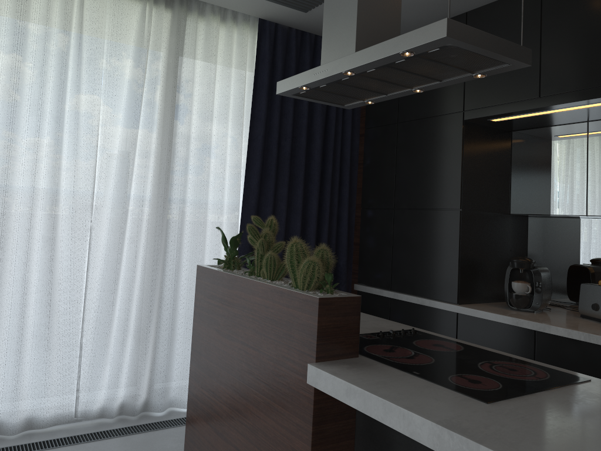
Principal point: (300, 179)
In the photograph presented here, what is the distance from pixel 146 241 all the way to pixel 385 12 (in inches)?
76.1

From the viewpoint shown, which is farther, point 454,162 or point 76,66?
point 454,162

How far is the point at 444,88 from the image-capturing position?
130 inches

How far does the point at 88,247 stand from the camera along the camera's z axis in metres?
2.94

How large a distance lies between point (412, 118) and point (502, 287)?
124 centimetres

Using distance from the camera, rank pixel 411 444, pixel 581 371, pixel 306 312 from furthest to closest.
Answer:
pixel 581 371 → pixel 306 312 → pixel 411 444

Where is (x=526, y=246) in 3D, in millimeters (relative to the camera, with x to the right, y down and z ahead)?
(1503, 451, 3453)

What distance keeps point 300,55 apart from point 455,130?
1.25 meters

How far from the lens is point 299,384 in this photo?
1.71 metres

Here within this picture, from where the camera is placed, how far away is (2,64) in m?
2.78

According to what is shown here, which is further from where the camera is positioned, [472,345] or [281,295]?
[472,345]

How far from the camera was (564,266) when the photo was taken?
3233mm

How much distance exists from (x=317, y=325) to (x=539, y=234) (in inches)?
90.7

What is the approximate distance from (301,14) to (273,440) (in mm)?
2554

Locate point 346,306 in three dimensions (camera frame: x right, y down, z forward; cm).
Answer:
(15, 42, 172)

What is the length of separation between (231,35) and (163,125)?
2.56 feet

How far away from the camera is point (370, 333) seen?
6.95 ft

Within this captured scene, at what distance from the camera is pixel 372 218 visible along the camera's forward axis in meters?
3.77

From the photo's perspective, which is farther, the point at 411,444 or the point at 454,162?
the point at 454,162

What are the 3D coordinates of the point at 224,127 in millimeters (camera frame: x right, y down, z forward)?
(-501, -339, 3418)

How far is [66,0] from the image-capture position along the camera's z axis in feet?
9.48

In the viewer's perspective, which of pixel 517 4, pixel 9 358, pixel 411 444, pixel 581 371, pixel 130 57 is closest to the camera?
pixel 411 444

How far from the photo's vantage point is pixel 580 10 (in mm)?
2597
